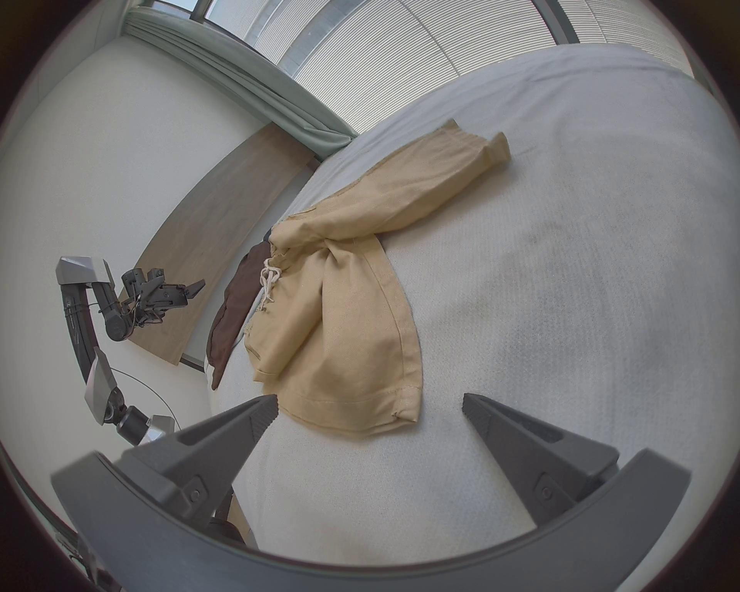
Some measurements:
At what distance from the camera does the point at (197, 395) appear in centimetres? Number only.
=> 72
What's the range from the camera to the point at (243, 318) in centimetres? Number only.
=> 43
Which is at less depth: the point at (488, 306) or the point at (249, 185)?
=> point at (488, 306)
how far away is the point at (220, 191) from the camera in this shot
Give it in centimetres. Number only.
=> 83
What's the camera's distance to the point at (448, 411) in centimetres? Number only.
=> 9
